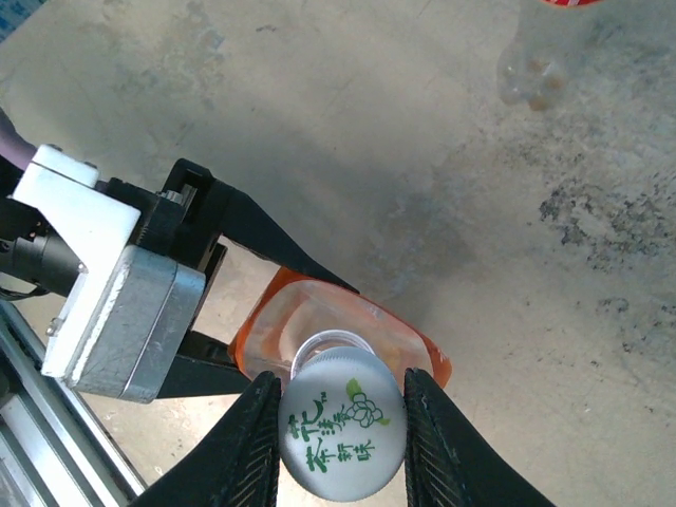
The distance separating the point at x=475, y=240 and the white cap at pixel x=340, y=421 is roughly 11.0 inches.
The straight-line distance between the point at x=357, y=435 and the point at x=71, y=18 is 23.2 inches.
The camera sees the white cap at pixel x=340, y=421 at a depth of 3.4 inches.
